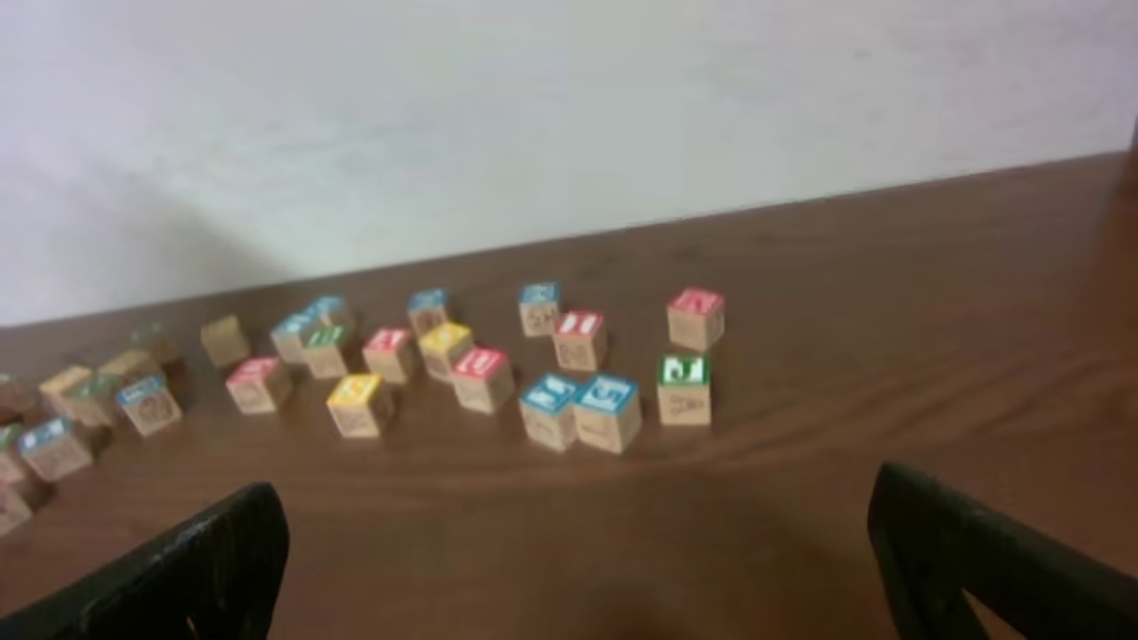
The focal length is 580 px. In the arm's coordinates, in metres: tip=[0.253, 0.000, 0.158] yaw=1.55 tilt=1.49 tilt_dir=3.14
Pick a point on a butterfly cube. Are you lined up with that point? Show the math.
Butterfly cube: at (546, 399)
Where the gripper would land, going straight down: below the picture
Error right in the picture ≈ -0.034 m
Error up in the picture ≈ 0.212 m
Picture right, in the arm's axes = (cos(yaw), sin(yaw)) = (cos(1.55), sin(1.55)) = (0.021, 1.000)
Picture up, in the arm's axes = (-sin(yaw), cos(yaw)) = (-1.000, 0.021)
Move = error right * picture right + error up * picture up = -0.034 * (0.021, 1.000) + 0.212 * (-1.000, 0.021) = (-0.213, -0.030) m
Goal = tip + move = (0.253, 0.000) + (-0.213, -0.030) = (0.040, -0.030) m
Distance to move = sqrt((-0.213)^2 + (-0.030)^2) = 0.215 m
Lined up (within 0.02 m)? 0.215 >= 0.02, so no
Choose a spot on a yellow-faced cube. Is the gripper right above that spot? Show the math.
Yellow-faced cube: at (445, 345)
Where the gripper would land, going straight down: below the picture
Error right in the picture ≈ -0.111 m
Error up in the picture ≈ 0.288 m
Picture right, in the arm's axes = (cos(yaw), sin(yaw)) = (cos(1.55), sin(1.55)) = (0.021, 1.000)
Picture up, in the arm's axes = (-sin(yaw), cos(yaw)) = (-1.000, 0.021)
Move = error right * picture right + error up * picture up = -0.111 * (0.021, 1.000) + 0.288 * (-1.000, 0.021) = (-0.290, -0.105) m
Goal = tip + move = (0.253, 0.000) + (-0.290, -0.105) = (-0.037, -0.105) m
Distance to move = sqrt((-0.290)^2 + (-0.105)^2) = 0.308 m
Lined up (within 0.02 m)? 0.308 >= 0.02, so no
